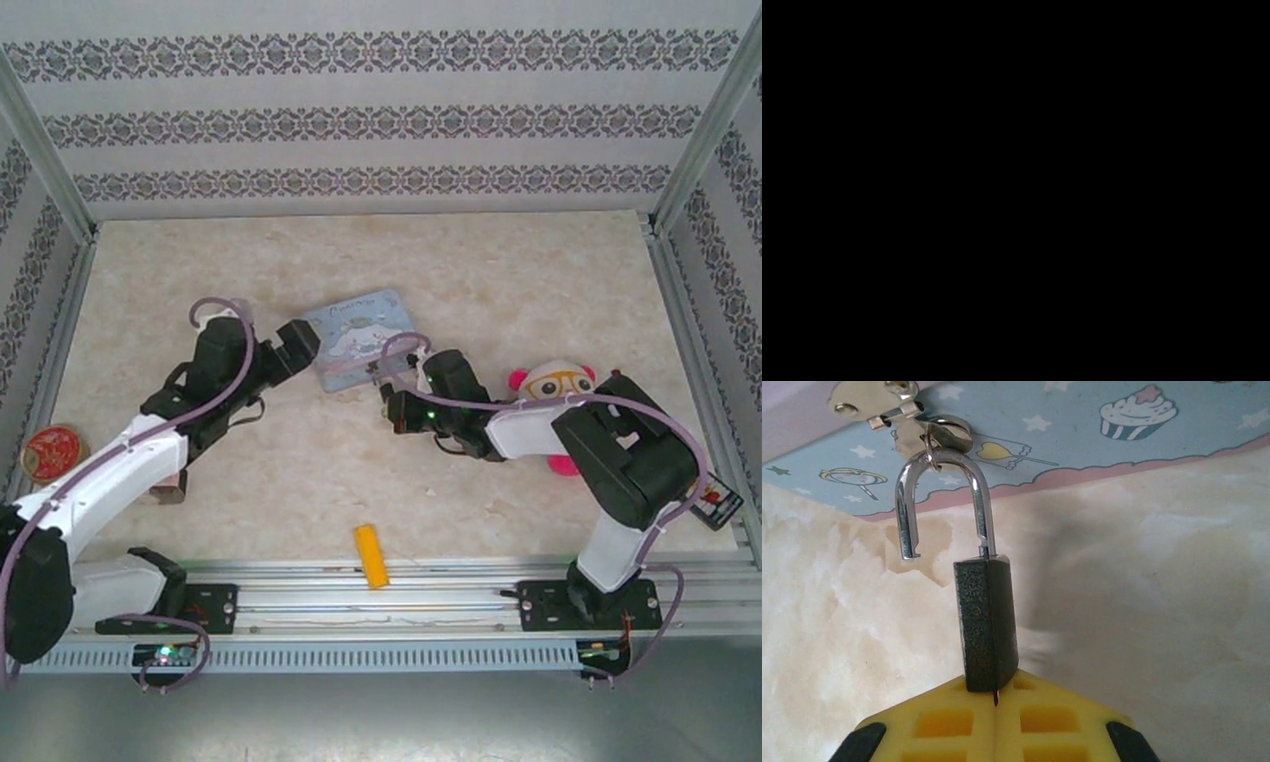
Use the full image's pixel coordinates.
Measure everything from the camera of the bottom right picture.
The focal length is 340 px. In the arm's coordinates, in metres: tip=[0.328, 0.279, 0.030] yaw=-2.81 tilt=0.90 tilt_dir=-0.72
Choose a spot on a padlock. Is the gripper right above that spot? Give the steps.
Padlock: pixel (987, 622)
Where the gripper would land: (1026, 682)
Offset right in the image ≈ 0.011 m (measured in the arm's xy plane; from this camera angle, the point appears left of the landing spot)
Offset up in the image ≈ 0.014 m
Image right, in the arm's axes = (cos(yaw), sin(yaw)) = (cos(-2.81), sin(-2.81)) = (-0.946, -0.326)
Image up, in the arm's axes = (-sin(yaw), cos(yaw)) = (0.326, -0.946)
Move = offset right × image right + offset up × image up = 0.011 × (-0.946, -0.326) + 0.014 × (0.326, -0.946) = (-0.006, -0.017) m
New position = tip + move = (0.328, 0.279) + (-0.006, -0.017) = (0.322, 0.262) m
Length of the move = √((-0.006)² + (-0.017)²) = 0.018 m
Lined up (within 0.02 m)? 0.018 < 0.02, so yes
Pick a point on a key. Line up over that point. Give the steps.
Key: pixel (995, 696)
Where the gripper would land: (1026, 682)
Offset right in the image ≈ 0.011 m (measured in the arm's xy plane; from this camera angle, the point appears left of the landing spot)
Offset up in the image ≈ -0.002 m
Image right, in the arm's axes = (cos(yaw), sin(yaw)) = (cos(-2.81), sin(-2.81)) = (-0.946, -0.326)
Image up, in the arm's axes = (-sin(yaw), cos(yaw)) = (0.326, -0.946)
Move = offset right × image right + offset up × image up = 0.011 × (-0.946, -0.326) + (-0.002) × (0.326, -0.946) = (-0.011, -0.002) m
New position = tip + move = (0.328, 0.279) + (-0.011, -0.002) = (0.317, 0.277) m
Length of the move = √((-0.011)² + (-0.002)²) = 0.011 m
Lined up before moving (within 0.02 m)? 0.011 < 0.02, so yes
